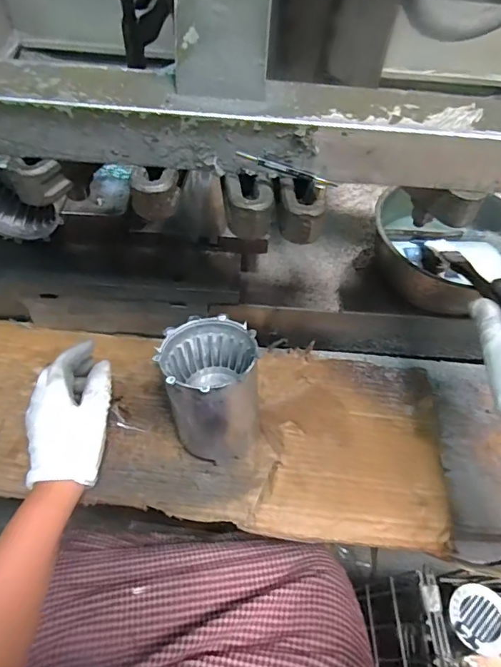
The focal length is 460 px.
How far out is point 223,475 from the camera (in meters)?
0.475

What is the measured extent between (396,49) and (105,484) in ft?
3.493

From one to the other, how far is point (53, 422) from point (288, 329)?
29.6 centimetres

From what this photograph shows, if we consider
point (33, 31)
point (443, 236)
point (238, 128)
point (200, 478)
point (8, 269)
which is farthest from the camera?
point (33, 31)

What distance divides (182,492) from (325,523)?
0.145 meters

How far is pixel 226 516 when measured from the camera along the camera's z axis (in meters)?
0.455

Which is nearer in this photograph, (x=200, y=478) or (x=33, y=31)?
(x=200, y=478)

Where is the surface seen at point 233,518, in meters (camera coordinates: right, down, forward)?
(-0.017, 0.183, 0.455)

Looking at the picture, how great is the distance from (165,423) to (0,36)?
1030mm

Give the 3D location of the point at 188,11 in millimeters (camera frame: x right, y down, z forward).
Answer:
(-36, -186, 269)

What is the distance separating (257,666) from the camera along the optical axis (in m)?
0.496

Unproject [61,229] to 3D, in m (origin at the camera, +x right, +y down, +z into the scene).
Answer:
(-0.210, -0.115, 0.515)

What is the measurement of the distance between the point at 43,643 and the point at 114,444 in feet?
0.800

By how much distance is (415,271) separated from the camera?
1.667 ft

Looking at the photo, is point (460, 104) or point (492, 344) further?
point (492, 344)

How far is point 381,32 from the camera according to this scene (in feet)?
2.358

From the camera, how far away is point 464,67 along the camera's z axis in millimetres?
1019

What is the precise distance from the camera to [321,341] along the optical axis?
605 millimetres

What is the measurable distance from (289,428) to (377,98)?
329 mm

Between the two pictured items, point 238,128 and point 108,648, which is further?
point 108,648

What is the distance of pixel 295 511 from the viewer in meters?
0.454

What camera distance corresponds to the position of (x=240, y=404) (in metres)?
0.426

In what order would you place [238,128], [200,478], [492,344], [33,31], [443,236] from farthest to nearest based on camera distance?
[33,31] > [443,236] > [200,478] > [492,344] > [238,128]
